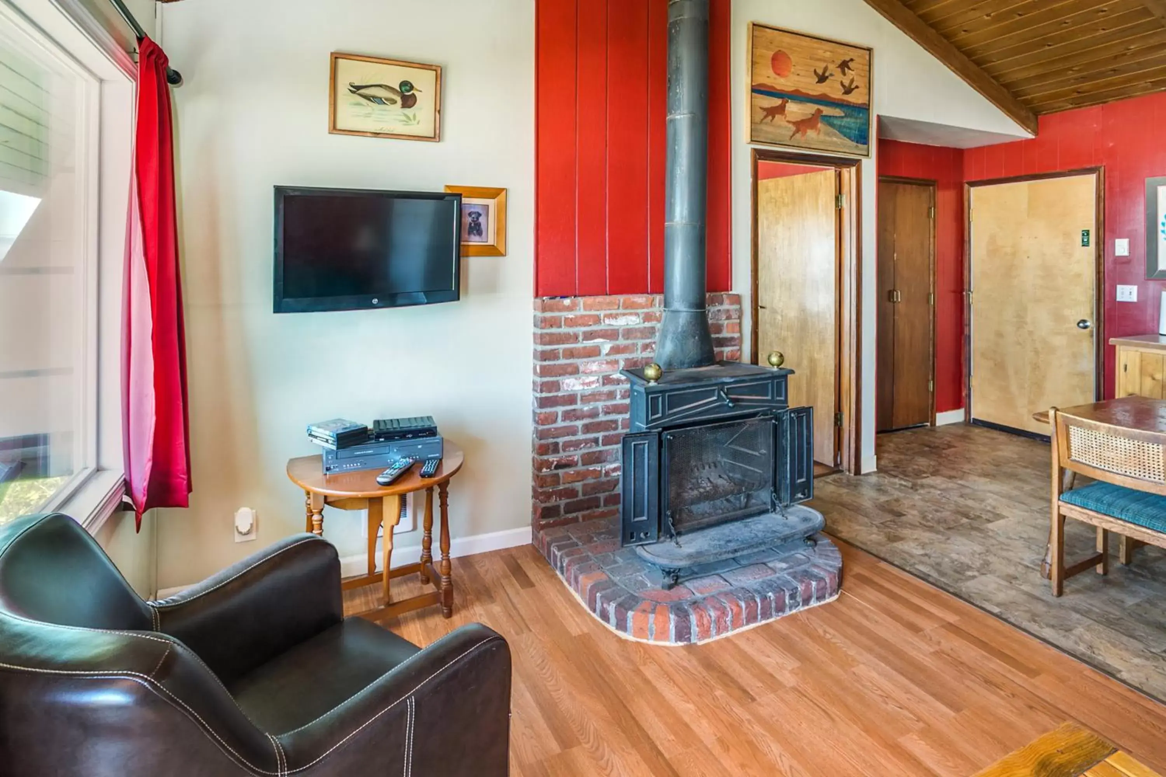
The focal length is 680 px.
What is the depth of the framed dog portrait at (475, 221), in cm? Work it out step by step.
Edges: (475, 186), (475, 256)
Actual size parallel to the image plane ≈ 30.0 cm
Size in pixels = 256 - 186 = 70 px
Distance = focal length * actual size / size in pixels = 680 * 30.0 / 70 = 291.4 cm
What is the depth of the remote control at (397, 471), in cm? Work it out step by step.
Edges: (378, 485), (412, 457)
Actual size parallel to the image plane ≈ 14.8 cm
Size in pixels = sqrt((412 - 378)^2 + (485 - 457)^2) = 44 px
Distance = focal length * actual size / size in pixels = 680 * 14.8 / 44 = 228.7 cm
